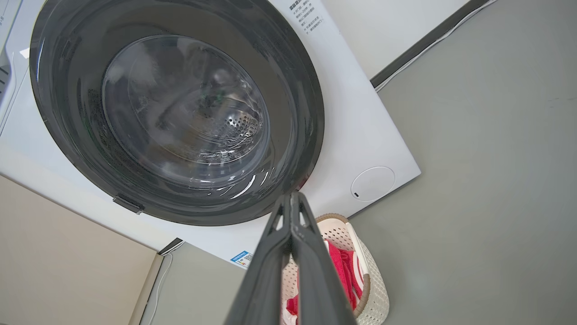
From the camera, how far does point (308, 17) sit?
0.923 ft

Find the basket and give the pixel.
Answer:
[376,288]

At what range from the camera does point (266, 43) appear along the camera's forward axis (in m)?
0.27

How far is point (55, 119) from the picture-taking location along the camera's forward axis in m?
0.29
